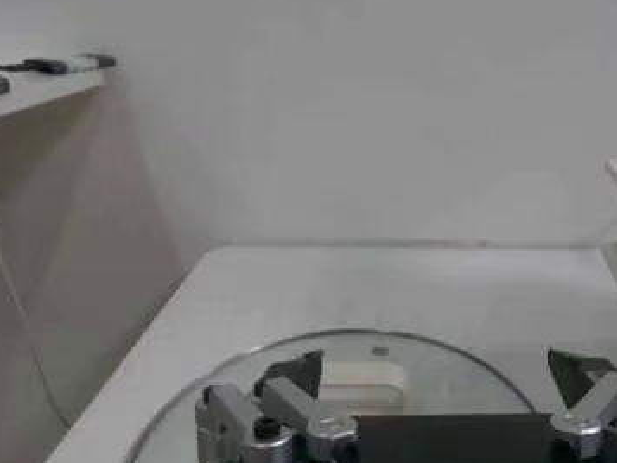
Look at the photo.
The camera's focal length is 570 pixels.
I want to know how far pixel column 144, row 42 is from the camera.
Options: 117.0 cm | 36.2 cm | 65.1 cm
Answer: 65.1 cm
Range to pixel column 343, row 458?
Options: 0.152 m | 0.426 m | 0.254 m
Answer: 0.152 m
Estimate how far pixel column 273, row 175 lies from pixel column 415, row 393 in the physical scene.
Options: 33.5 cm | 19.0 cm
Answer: 33.5 cm
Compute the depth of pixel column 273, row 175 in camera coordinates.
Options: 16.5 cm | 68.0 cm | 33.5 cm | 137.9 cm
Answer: 68.0 cm
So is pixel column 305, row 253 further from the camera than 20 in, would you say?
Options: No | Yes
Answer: Yes
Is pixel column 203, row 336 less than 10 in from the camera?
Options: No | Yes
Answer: No
